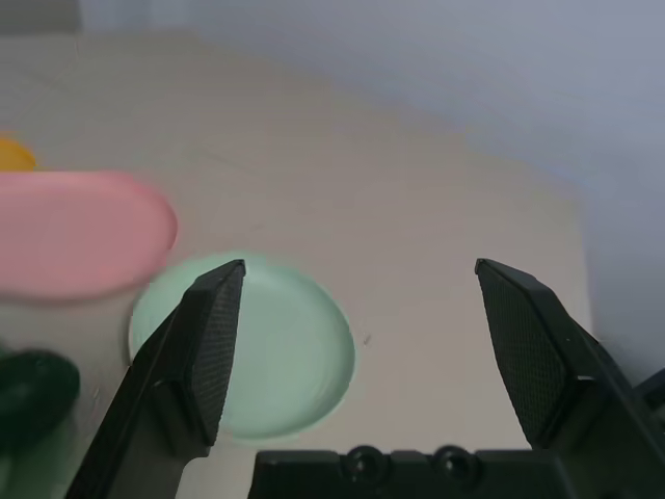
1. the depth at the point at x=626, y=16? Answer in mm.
644 millimeters
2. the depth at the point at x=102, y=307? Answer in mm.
332 millimeters
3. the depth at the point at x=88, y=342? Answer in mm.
307 millimeters
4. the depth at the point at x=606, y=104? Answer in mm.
700 millimeters
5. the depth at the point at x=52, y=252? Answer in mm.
354 millimeters
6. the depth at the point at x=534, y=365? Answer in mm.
92 millimeters
